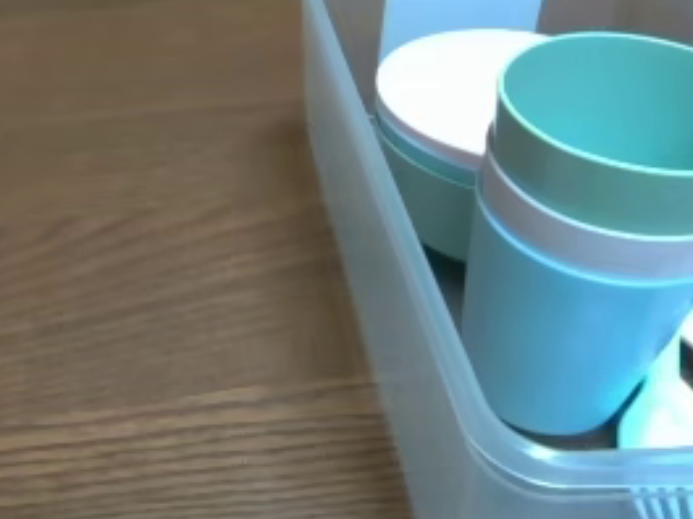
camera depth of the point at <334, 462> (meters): 0.292
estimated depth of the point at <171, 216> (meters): 0.392
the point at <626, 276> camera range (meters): 0.240
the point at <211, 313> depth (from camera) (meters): 0.344
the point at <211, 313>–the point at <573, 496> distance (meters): 0.195
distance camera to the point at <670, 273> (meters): 0.241
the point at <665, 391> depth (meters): 0.315
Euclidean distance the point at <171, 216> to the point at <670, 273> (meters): 0.227
